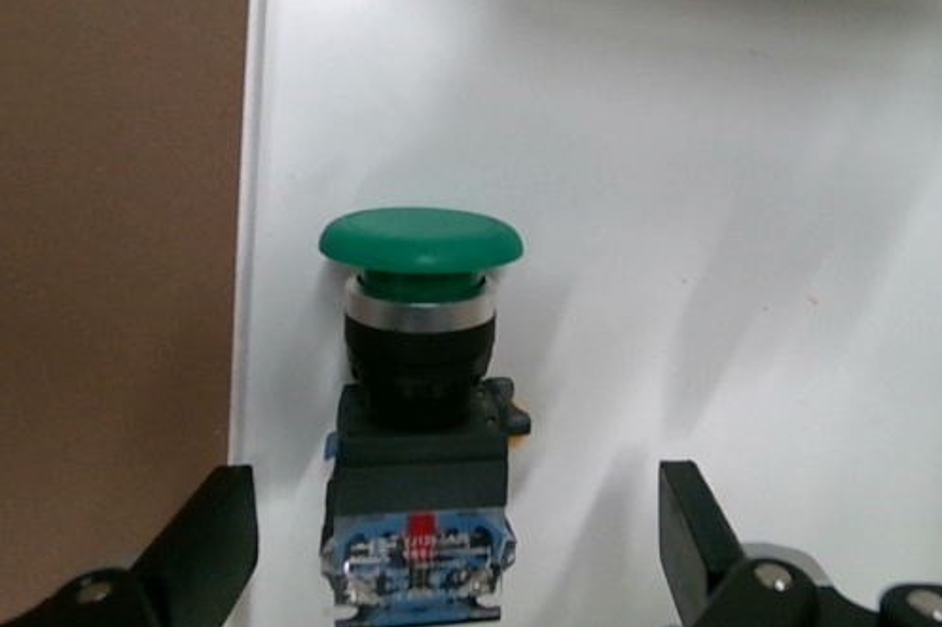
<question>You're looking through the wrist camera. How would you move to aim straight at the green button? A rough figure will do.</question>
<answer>1 centimetre left and 6 centimetres up in the tool frame.</answer>
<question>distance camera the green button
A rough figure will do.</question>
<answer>Roughly 13 centimetres from the viewpoint.</answer>
